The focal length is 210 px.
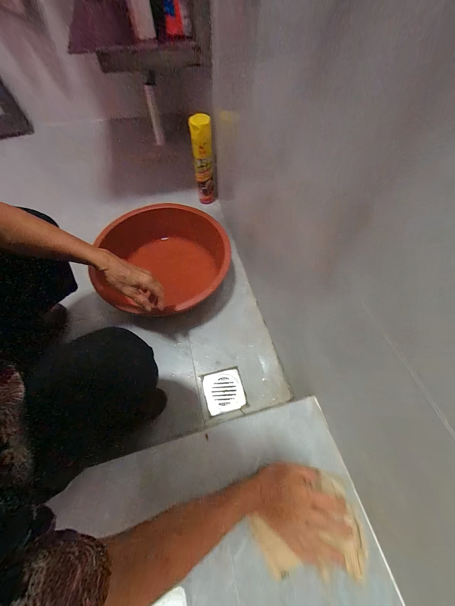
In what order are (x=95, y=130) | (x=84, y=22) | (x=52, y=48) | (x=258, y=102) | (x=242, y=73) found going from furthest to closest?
(x=95, y=130), (x=52, y=48), (x=84, y=22), (x=258, y=102), (x=242, y=73)

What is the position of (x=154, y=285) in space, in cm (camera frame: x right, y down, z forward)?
(-14.1, -3.4, 40.5)

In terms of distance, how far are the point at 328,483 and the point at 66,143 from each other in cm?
169.8

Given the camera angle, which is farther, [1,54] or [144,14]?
[1,54]

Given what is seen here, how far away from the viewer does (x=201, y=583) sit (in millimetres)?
299

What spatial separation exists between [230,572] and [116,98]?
1462 mm

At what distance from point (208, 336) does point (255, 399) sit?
21.3cm

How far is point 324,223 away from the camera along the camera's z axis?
0.831 meters

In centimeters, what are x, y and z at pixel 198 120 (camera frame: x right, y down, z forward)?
(-8.9, -55.6, 63.8)

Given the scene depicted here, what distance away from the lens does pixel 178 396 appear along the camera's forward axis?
0.534m

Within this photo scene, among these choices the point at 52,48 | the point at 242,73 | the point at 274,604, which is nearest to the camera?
the point at 274,604

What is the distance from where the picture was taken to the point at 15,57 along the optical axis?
900 millimetres

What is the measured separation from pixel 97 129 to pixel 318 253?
1240 millimetres

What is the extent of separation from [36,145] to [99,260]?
1.309 m

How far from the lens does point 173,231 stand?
737mm

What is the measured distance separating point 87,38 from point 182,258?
2.775 ft

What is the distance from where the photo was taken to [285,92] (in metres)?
0.403

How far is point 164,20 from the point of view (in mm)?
500

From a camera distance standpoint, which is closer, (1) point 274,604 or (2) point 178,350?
(1) point 274,604

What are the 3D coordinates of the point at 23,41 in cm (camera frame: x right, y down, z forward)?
(-83.1, -106.4, 85.2)

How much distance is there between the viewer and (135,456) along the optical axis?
1.213 feet

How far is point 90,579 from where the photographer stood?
175 mm

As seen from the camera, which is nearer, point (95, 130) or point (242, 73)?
point (242, 73)
